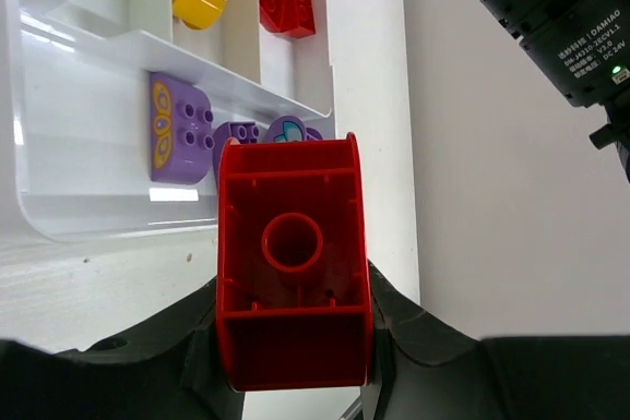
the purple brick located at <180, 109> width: 3.5 cm
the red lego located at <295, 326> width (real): 3.4 cm
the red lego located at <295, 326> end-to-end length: 6.1 cm
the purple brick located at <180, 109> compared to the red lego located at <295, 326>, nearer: the red lego
